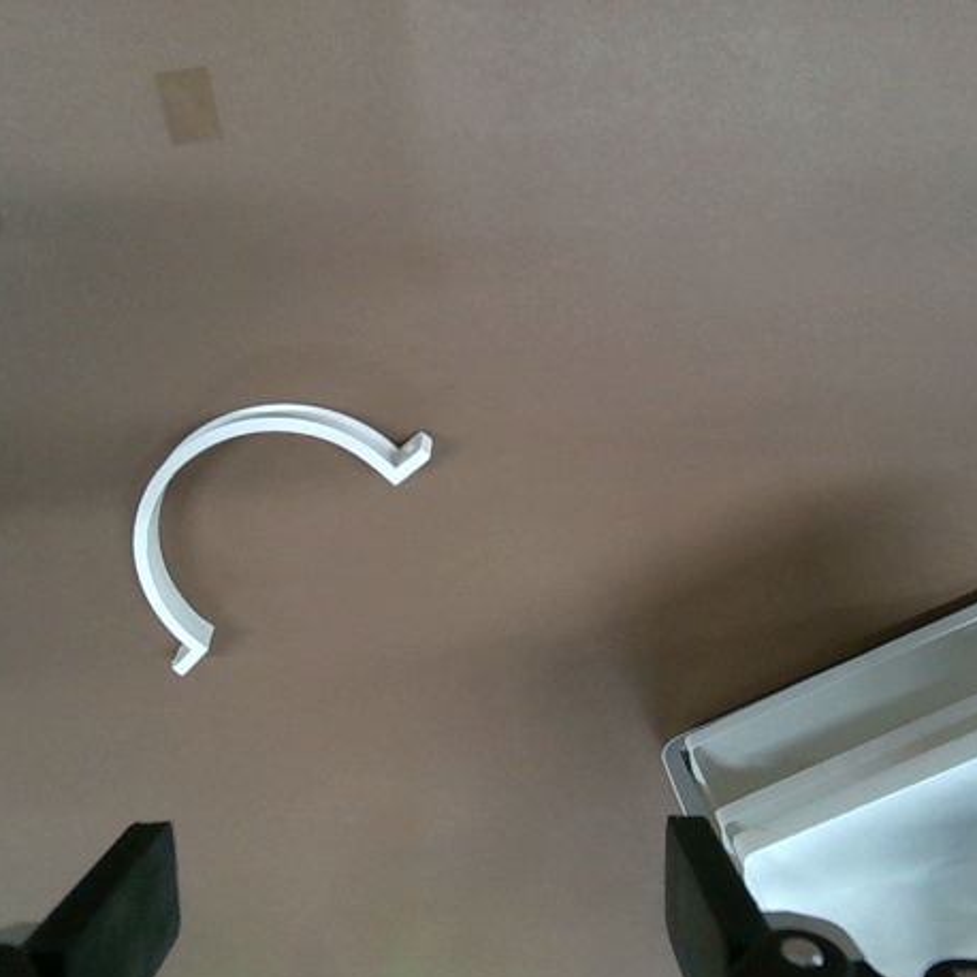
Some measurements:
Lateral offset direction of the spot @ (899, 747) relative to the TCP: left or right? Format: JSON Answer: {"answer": "right"}
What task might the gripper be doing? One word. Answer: Picking
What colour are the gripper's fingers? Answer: Black
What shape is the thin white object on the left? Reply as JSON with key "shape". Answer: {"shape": "open arc with bent ends"}
